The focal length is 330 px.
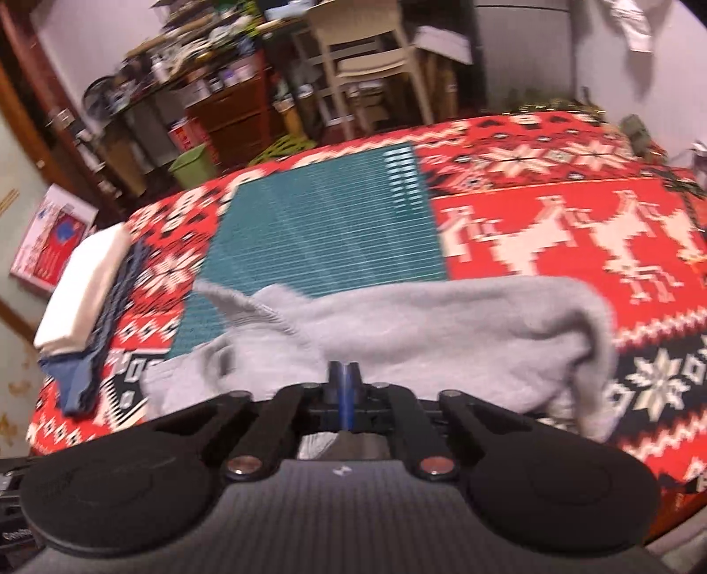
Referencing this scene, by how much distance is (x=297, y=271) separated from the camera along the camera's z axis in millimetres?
344

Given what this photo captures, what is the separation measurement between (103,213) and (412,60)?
1.887m

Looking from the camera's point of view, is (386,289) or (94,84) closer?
(386,289)

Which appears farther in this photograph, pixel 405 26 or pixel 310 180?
pixel 405 26

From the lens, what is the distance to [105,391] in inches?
12.46

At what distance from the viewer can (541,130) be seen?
0.391 m

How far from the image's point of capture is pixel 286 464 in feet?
0.184

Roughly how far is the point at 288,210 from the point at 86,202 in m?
1.639

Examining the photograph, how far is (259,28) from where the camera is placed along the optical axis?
3.603 feet

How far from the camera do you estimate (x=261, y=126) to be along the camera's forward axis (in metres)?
1.595

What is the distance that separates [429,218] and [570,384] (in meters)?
0.226

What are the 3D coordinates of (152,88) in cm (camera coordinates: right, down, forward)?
(-114.3, -122.3, 146.2)

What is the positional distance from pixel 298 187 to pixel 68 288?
38.8 cm

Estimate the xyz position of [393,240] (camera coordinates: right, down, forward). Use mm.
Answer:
(52, -51, 330)

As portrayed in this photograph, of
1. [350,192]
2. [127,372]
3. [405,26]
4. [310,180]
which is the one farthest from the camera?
[405,26]

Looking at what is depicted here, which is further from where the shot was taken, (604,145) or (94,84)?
(94,84)

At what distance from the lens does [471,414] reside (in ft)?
0.240

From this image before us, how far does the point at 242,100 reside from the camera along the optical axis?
150.9 cm

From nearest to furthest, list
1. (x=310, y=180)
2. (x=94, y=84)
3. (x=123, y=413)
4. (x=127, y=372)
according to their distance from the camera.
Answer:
1. (x=123, y=413)
2. (x=127, y=372)
3. (x=310, y=180)
4. (x=94, y=84)

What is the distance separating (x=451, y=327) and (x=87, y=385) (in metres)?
0.404

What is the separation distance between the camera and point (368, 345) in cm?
21.1

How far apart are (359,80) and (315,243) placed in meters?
1.058

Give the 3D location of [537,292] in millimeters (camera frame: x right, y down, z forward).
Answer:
(114, 1, 167)
